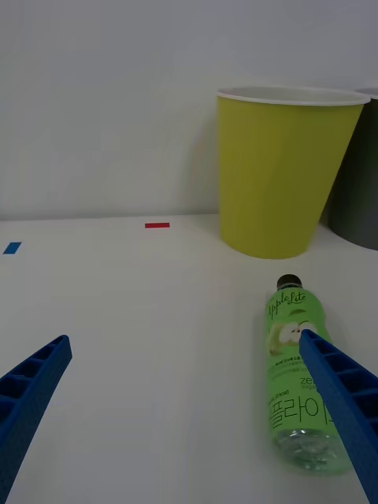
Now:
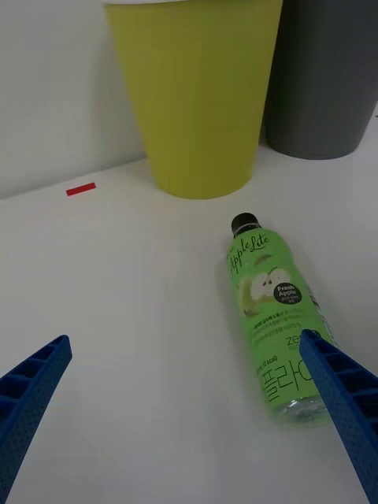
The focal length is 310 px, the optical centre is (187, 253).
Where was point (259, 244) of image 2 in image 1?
[297, 299]
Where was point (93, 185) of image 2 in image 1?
[168, 225]
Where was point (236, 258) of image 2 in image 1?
[274, 307]
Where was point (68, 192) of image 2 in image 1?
[146, 225]
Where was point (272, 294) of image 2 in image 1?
[297, 341]
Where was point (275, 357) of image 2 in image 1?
[287, 391]
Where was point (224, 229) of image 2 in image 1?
[270, 286]
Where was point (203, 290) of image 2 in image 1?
[238, 330]
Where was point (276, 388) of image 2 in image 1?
[281, 417]
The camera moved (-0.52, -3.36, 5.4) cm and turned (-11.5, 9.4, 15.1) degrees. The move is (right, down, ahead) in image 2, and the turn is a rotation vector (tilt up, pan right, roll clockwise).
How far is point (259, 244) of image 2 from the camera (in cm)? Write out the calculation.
Match in image 1: (297, 299)
Lens distortion: small
Without the rotation = (297, 299) rotated by (11.5, -9.4, -15.1) degrees = (242, 214)
Shift in y = 214 − 244 = -30 px
Pixels from centre = 214 − 253 = -39 px
Depth = (focal length × move down − pixels from centre × move ahead) ÷ shift = (310 × (-3.36) − (-39) × 5.4) ÷ (-30) = (-1041.6 − (-210.6)) ÷ (-30) = -831 ÷ (-30) = 27.7 cm
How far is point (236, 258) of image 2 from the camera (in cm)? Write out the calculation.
Match in image 1: (274, 307)
Lens distortion: small
Without the rotation = (274, 307) rotated by (11.5, -9.4, -15.1) degrees = (224, 227)
Shift in y = 227 − 258 = -31 px
Pixels from centre = 227 − 253 = -26 px
Depth = (focal length × move down − pixels from centre × move ahead) ÷ shift = (310 × (-3.36) − (-26) × 5.4) ÷ (-31) = (-1041.6 − (-140.4)) ÷ (-31) = -901.2 ÷ (-31) = 29.1 cm
